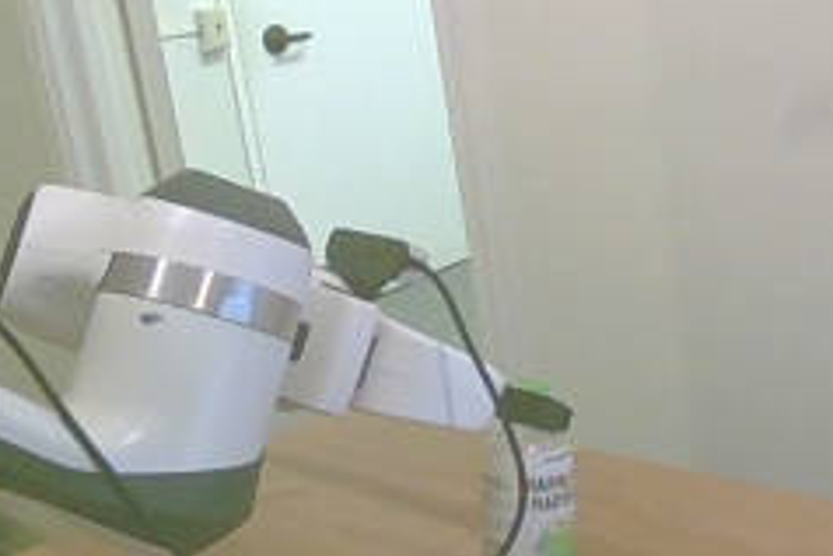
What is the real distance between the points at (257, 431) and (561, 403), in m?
0.264
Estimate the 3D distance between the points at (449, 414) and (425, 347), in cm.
3.9
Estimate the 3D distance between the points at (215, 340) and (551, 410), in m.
0.287
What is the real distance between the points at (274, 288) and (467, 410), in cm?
14.4
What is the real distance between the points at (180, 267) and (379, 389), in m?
0.142
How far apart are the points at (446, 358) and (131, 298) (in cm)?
17.5
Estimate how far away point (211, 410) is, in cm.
63.1
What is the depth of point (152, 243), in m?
0.640
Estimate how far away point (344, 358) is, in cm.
72.2
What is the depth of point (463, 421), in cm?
74.6
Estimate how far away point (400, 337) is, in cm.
73.3
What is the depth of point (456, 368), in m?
0.742
